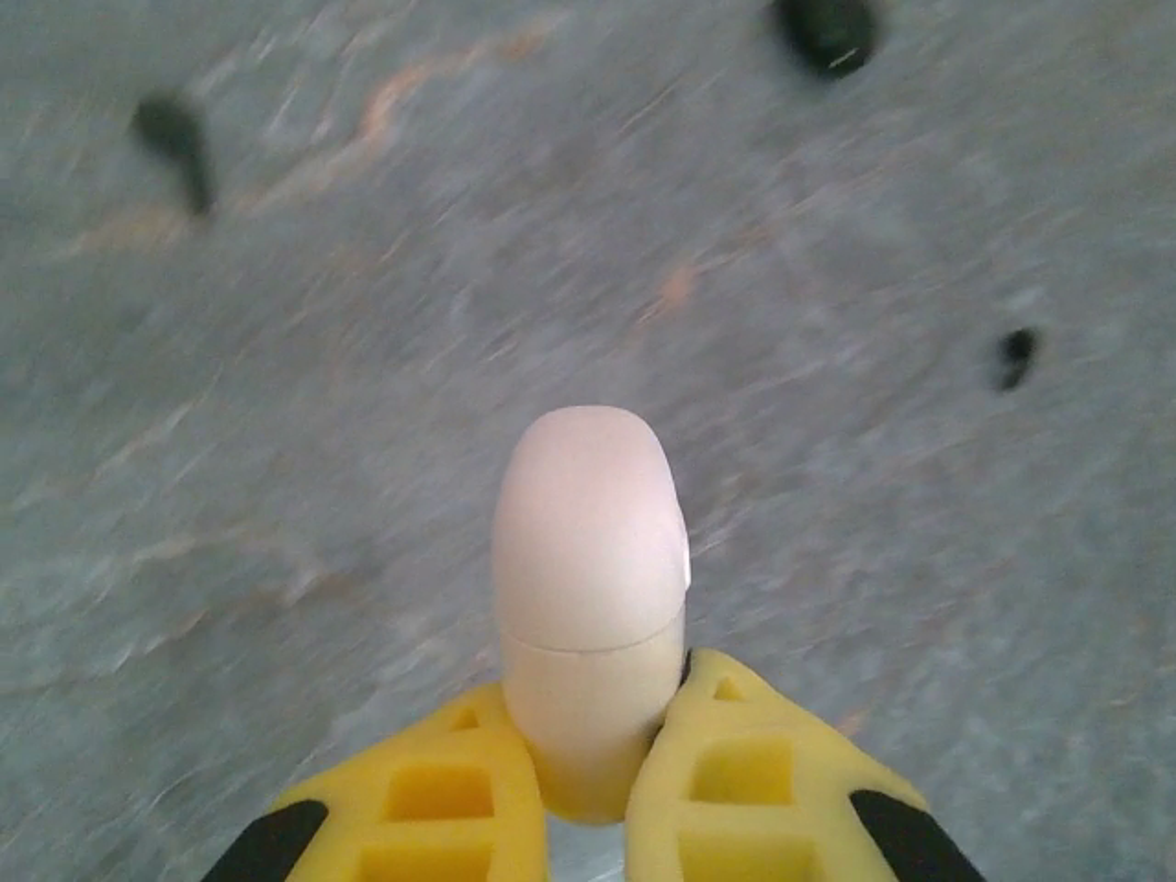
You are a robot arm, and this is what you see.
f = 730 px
**Question:** To pick up the closed white charging case at <588, 552>, how wide is it across?
**Answer:** 0.019 m

**Question:** How long does the closed white charging case at <588, 552> measure from end to end?
**Answer:** 0.045 m

